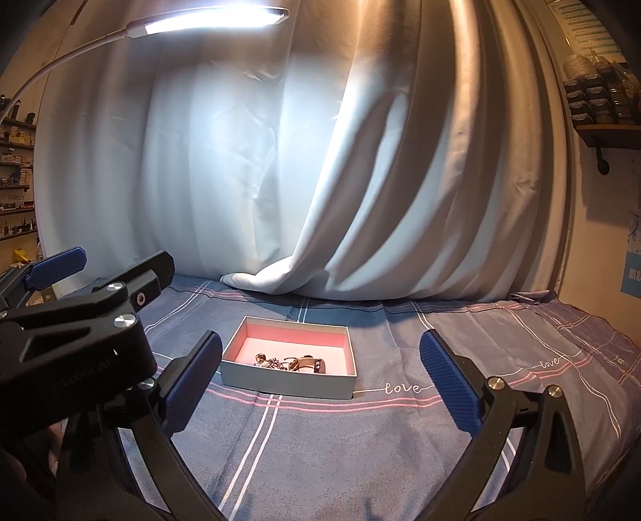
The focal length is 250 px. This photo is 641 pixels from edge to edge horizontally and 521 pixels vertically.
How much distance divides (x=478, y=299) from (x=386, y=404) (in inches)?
22.57

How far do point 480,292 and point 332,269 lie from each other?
1.653 ft

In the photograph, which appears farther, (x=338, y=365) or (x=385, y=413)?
(x=338, y=365)

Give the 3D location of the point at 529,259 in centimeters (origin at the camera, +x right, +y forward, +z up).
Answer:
(75.2, 64.9, 0.1)

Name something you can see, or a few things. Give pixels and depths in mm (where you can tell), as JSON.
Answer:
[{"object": "watch", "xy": [308, 364]}, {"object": "striped blue cloth", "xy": [320, 437], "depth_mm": 247}]

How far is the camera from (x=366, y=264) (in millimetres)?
563

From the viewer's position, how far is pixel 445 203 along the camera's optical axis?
49.5 cm

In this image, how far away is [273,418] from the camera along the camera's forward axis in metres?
0.274

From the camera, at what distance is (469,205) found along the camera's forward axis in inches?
20.72

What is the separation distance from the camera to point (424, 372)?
1.215 feet

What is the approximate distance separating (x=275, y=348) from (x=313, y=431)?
0.204 metres

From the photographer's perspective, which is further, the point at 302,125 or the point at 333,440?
the point at 302,125

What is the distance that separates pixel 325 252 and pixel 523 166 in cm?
64.7

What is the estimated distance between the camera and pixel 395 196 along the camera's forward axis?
50.0 cm

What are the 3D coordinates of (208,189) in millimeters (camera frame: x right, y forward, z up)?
(-275, 551, 172)

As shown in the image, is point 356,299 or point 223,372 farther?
point 356,299

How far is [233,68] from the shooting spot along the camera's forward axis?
0.432 m

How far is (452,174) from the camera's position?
0.469 meters
